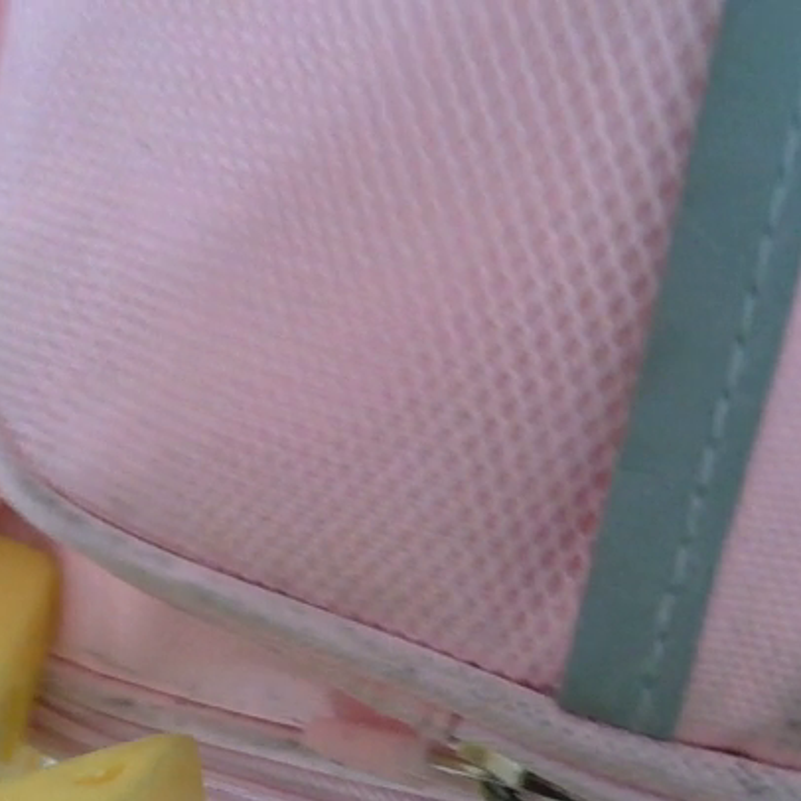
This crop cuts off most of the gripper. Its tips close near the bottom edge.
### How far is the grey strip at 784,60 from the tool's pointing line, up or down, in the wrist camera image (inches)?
3.0 up

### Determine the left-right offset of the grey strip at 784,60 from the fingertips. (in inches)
1.1 to the right

